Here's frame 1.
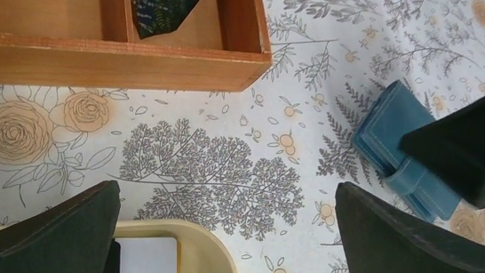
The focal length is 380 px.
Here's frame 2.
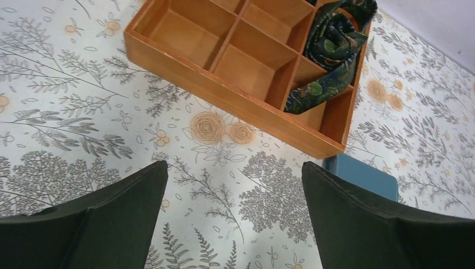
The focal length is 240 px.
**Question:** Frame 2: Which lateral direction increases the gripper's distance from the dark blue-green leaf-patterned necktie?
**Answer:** Left

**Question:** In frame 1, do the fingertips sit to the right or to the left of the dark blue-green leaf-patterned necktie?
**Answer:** Right

